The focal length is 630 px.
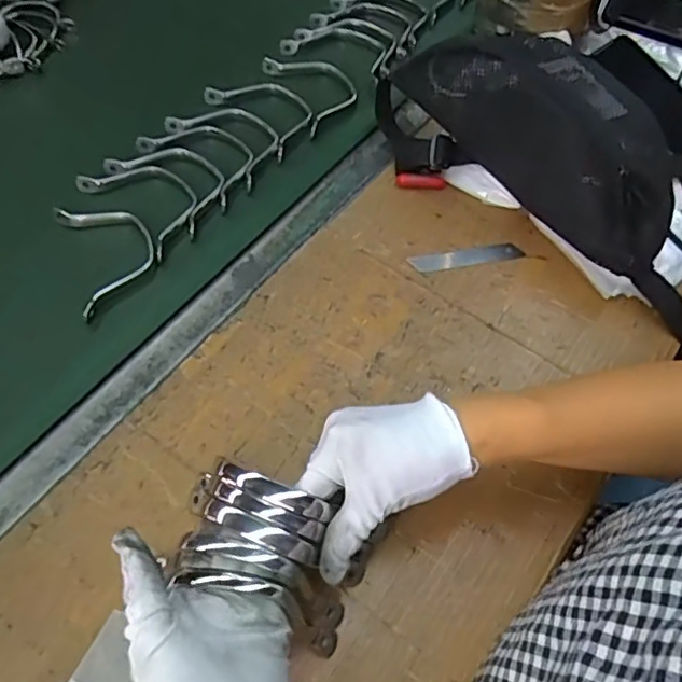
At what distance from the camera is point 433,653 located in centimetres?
40.3

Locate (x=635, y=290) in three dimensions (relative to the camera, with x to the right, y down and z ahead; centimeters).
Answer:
(25.3, -4.4, 53.9)

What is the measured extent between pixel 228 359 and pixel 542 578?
11.16 inches

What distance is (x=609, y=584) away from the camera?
0.864 ft

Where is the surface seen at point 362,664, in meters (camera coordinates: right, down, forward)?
(0.014, 0.205, 0.400)

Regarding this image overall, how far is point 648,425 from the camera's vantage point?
1.251ft

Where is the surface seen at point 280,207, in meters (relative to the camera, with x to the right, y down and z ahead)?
(-0.057, -0.127, 0.599)

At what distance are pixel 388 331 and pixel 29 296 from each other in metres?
0.298

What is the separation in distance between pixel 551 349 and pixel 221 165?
36.6cm

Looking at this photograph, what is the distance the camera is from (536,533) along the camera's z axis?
444mm

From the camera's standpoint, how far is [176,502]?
44.6 centimetres

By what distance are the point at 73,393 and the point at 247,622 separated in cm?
26.4

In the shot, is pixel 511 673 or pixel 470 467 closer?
pixel 511 673

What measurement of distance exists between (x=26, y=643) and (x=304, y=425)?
229 mm

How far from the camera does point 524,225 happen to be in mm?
587

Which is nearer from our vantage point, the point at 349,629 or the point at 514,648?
the point at 514,648

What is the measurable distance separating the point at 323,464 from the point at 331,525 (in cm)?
3.9

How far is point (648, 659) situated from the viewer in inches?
8.68

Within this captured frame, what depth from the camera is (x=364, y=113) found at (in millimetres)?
655

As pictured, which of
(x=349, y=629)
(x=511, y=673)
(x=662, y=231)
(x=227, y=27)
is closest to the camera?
(x=511, y=673)

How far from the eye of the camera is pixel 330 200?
60.1 cm

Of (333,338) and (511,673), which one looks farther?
(333,338)

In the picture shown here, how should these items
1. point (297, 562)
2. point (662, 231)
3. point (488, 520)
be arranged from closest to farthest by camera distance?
point (297, 562) → point (488, 520) → point (662, 231)
